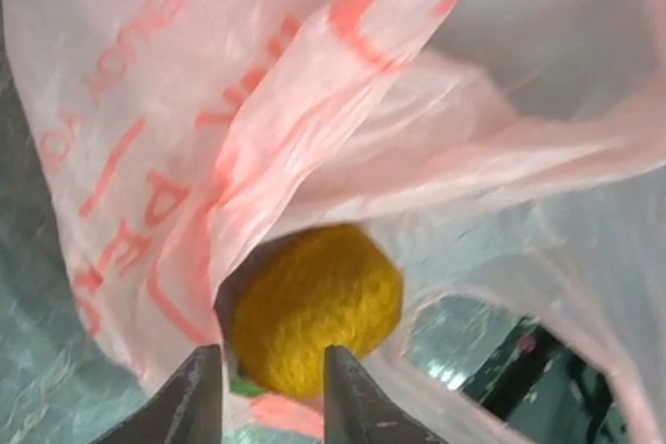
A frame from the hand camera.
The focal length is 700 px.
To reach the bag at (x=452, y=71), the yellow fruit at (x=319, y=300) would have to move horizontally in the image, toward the right.
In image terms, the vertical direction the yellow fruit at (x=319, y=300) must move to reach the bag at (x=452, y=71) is up.
